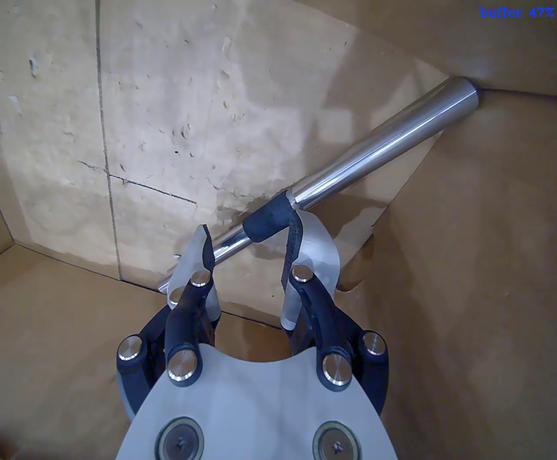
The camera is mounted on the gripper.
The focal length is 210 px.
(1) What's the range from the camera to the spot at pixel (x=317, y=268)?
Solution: The estimated depth of the spot at pixel (x=317, y=268) from the camera is 9.6 cm.
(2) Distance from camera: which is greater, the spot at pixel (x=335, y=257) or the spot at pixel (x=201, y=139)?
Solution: Of the spot at pixel (x=335, y=257) and the spot at pixel (x=201, y=139), the more remote from the camera is the spot at pixel (x=201, y=139).
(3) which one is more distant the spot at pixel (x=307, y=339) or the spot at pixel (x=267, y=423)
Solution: Of the two, the spot at pixel (x=307, y=339) and the spot at pixel (x=267, y=423), the farther is the spot at pixel (x=307, y=339).
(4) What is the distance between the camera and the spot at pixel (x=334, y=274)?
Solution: The spot at pixel (x=334, y=274) lies at roughly 9.5 cm from the camera.
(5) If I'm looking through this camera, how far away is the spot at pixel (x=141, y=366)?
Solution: The depth of the spot at pixel (x=141, y=366) is 6.8 cm.
